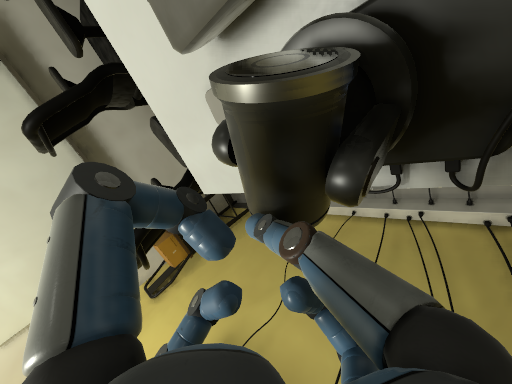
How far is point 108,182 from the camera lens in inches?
2.98

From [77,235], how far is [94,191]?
0.72 inches

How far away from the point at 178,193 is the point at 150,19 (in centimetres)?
46.8

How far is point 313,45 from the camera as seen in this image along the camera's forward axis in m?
0.172

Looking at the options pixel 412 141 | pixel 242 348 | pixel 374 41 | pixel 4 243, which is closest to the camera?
pixel 242 348

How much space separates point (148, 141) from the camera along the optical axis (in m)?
1.606

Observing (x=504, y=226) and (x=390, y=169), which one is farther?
(x=504, y=226)

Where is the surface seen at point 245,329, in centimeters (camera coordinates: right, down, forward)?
(-4.6, 59.8, 85.7)

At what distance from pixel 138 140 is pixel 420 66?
69.94 inches

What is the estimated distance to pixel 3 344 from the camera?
1.080m

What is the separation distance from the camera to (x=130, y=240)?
6.7cm

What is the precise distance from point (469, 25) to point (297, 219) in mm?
194

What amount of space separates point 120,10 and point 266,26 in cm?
38.5

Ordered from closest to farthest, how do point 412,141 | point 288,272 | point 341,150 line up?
point 341,150, point 412,141, point 288,272

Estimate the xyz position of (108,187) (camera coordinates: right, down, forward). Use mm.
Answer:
(-56, -2, 74)

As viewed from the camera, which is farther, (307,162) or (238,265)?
(238,265)

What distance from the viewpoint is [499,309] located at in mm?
573

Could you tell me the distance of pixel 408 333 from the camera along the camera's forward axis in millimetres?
45

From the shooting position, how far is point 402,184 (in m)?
0.268

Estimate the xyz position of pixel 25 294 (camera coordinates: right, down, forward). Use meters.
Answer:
(-1.331, 0.592, 1.138)

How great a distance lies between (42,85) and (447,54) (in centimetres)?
188.9

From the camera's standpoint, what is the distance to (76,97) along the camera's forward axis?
30.03 inches

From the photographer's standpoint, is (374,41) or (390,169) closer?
(374,41)
